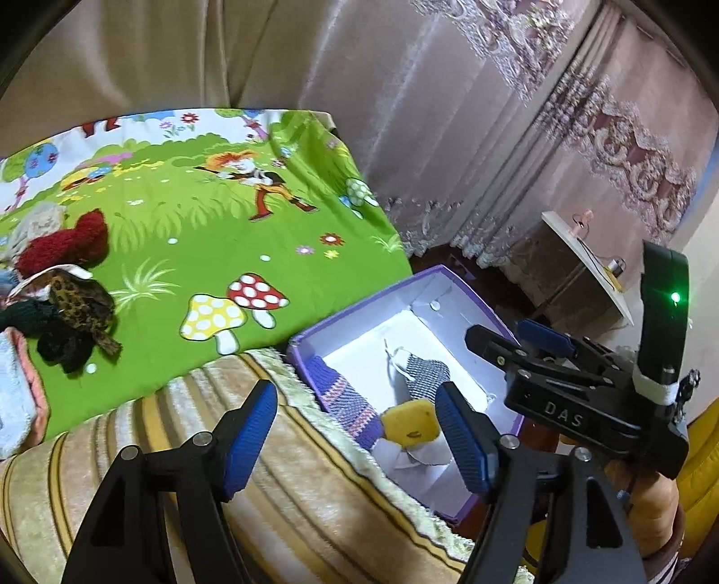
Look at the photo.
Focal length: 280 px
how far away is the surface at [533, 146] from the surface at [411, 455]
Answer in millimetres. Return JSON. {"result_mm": 1658}
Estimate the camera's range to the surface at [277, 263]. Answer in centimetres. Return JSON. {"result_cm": 31.3}
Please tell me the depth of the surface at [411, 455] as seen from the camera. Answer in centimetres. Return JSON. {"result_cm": 31.9}
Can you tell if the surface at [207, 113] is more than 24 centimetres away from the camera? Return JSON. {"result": true}
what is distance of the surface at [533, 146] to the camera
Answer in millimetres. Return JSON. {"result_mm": 1115}
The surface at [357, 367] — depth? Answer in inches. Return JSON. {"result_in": 15.3}
